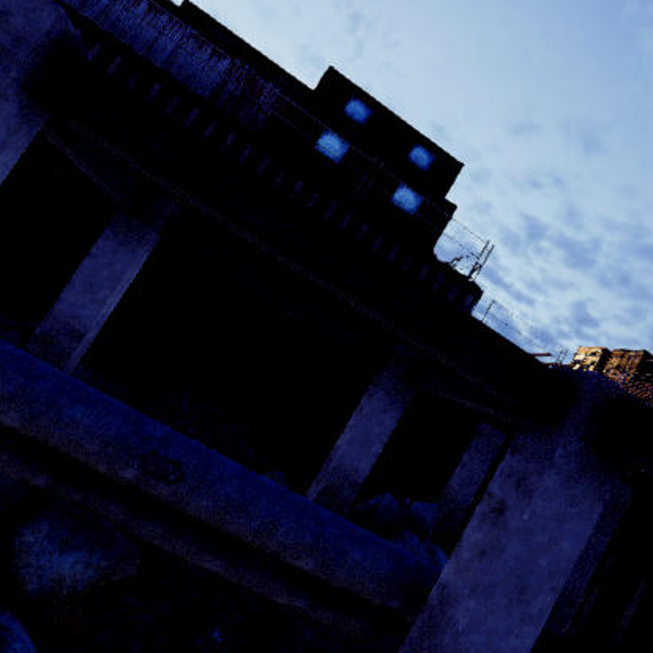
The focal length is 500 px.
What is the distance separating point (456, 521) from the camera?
14.2 meters

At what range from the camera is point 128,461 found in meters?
5.17

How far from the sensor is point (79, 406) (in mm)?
5163

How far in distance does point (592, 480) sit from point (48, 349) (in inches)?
294

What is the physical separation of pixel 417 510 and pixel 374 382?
16.1 ft

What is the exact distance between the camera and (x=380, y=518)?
36.9 feet

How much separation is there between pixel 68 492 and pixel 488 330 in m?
4.75

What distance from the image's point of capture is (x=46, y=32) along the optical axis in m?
3.23

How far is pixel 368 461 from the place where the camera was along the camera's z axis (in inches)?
340

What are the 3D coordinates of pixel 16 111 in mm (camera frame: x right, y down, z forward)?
(-1945, -1361, 3410)

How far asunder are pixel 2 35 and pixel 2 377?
3091 millimetres

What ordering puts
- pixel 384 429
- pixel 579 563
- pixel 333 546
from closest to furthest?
pixel 333 546 → pixel 384 429 → pixel 579 563

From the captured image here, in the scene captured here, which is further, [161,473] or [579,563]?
[579,563]

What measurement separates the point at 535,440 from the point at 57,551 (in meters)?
5.07

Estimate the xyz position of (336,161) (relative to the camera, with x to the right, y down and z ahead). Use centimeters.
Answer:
(39, -511, 1580)

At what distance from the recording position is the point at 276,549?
5444 millimetres

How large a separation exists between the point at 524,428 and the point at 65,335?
6.73 meters

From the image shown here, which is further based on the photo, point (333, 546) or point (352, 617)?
point (352, 617)

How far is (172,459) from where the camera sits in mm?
5267

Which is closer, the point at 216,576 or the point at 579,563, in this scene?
the point at 216,576

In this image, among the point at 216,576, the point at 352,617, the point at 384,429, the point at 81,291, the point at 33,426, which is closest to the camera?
the point at 33,426

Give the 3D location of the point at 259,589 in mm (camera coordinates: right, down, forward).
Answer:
(-766, 3122, 6033)

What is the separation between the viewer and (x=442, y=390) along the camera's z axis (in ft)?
21.5
